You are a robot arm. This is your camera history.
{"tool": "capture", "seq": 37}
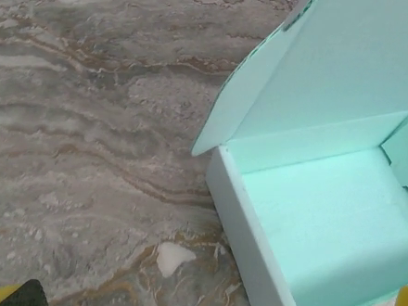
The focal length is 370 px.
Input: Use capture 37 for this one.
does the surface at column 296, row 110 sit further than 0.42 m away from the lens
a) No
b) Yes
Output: a)
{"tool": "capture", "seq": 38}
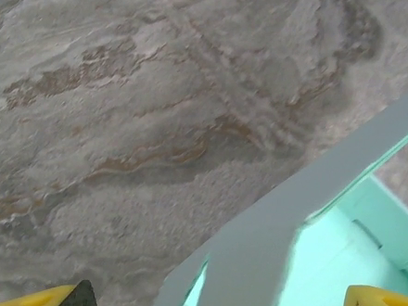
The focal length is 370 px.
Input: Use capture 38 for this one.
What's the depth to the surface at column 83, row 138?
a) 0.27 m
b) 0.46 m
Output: a)
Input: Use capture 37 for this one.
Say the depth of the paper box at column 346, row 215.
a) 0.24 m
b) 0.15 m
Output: a)
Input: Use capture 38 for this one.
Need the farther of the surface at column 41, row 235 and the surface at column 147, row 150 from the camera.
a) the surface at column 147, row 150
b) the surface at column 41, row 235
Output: a)
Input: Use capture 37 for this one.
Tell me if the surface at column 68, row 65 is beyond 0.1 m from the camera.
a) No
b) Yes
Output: b)
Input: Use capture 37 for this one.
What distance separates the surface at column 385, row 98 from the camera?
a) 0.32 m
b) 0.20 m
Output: b)
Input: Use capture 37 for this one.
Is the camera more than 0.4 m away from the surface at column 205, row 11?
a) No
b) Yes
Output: a)
